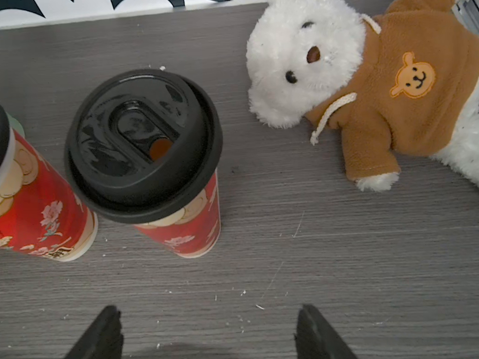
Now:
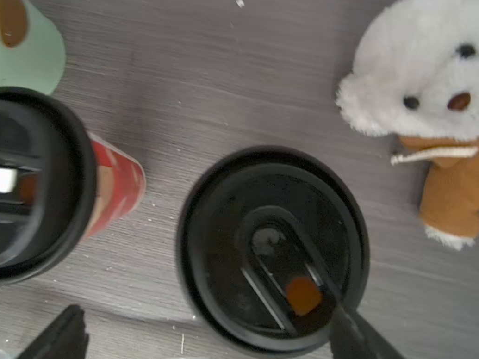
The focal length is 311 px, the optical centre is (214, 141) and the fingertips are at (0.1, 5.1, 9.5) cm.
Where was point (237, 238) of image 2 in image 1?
[105, 121]
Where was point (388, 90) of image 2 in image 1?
[273, 76]
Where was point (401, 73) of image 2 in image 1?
[274, 57]
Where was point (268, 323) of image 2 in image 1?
[129, 170]
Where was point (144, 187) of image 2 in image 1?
[95, 223]
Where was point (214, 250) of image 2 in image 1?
[88, 134]
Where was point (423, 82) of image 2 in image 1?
[289, 55]
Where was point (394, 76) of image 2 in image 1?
[271, 62]
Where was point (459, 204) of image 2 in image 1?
[366, 145]
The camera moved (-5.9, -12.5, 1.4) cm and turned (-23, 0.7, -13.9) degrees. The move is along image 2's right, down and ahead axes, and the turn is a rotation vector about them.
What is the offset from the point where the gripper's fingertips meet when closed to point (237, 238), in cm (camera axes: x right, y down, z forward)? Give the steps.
Match in image 1: (105, 121)
Lens distortion: small
Corrected for the turn = (105, 121) rotated by (23, -0.7, 13.9) degrees = (111, -46)
Shift in y = -46 − 238 = -284 px
Pixels from centre = -46 − 141 = -187 px
Depth = (focal length × move down − pixels from centre × move ahead) / shift = (311 × (-12.5) − (-187) × 1.4) / (-284) = (-3887.5 − (-261.8)) / (-284) = -3625.7 / (-284) = 12.8 cm
Right of the camera ≈ 1.0 cm
Down from the camera ≈ 3.7 cm
Offset = (right, down, depth) − fingertips = (1.0, 3.7, 12.8) − (0.1, 5.1, 9.5) = (0.9, -1.4, 3.3) cm
Would closing now pinch that exact spot? no
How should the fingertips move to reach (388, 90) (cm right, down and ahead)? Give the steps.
Match in image 1: (273, 76)
Lens distortion: small
Corrected for the turn = (273, 76) rotated by (23, -0.7, 13.9) degrees = (312, -53)
Shift in y = -53 − 90 = -143 px
Pixels from centre = -53 − 141 = -194 px
Depth = (focal length × move down − pixels from centre × move ahead) / shift = (311 × (-12.5) − (-194) × 1.4) / (-143) = (-3887.5 − (-271.6)) / (-143) = -3615.9 / (-143) = 25.3 cm
Right of the camera ≈ 14.2 cm
Down from the camera ≈ -3.9 cm
Offset = (right, down, depth) − fingertips = (14.2, -3.9, 25.3) − (0.1, 5.1, 9.5) = (14.1, -9.0, 15.8) cm
Would closing now pinch that exact spot? no
